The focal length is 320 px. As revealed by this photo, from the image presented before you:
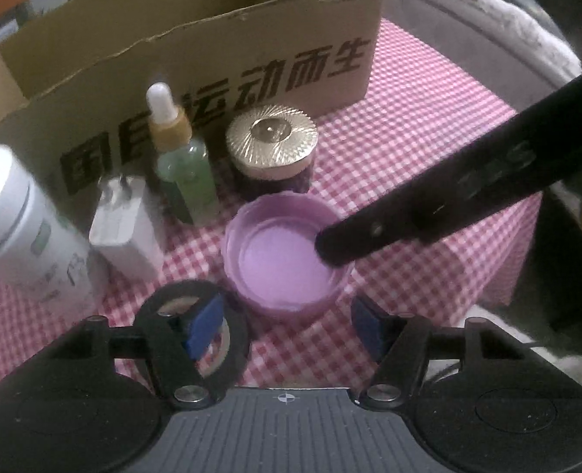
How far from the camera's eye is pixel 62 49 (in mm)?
234

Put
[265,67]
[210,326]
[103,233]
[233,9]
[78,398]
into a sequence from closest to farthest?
[78,398]
[210,326]
[103,233]
[265,67]
[233,9]

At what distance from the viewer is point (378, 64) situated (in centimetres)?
30.3

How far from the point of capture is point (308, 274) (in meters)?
0.169

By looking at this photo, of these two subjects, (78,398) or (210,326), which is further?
(210,326)

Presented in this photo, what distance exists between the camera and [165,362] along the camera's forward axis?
0.243ft

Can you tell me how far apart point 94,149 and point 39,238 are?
6.3 cm

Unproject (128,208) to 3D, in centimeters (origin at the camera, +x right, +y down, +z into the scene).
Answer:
(-8.4, -1.4, 15.4)

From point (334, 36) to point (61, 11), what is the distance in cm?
27.2

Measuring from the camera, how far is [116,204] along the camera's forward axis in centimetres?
15.5

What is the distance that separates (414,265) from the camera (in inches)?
7.46

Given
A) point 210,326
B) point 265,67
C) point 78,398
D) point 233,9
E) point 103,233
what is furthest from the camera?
point 233,9

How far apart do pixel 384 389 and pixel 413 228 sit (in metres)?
0.064

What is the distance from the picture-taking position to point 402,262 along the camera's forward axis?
19.1 centimetres

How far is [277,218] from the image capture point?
0.610ft

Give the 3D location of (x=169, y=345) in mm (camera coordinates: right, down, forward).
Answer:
(-34, 30, 83)

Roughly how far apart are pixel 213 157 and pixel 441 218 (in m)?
0.166

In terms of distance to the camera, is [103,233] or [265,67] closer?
[103,233]

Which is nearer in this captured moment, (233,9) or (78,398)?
(78,398)

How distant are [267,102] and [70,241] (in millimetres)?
152

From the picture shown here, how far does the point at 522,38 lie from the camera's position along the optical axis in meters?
0.369

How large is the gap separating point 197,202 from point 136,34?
0.250 m

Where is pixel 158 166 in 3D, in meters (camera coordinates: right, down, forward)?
(-0.069, -0.036, 0.158)
